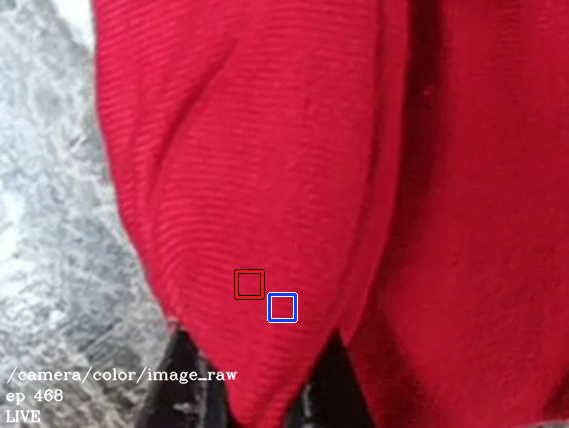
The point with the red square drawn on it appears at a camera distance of 70 millimeters.
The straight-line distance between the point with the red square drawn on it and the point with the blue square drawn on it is 4 millimeters.
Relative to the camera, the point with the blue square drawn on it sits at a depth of 70 millimeters.
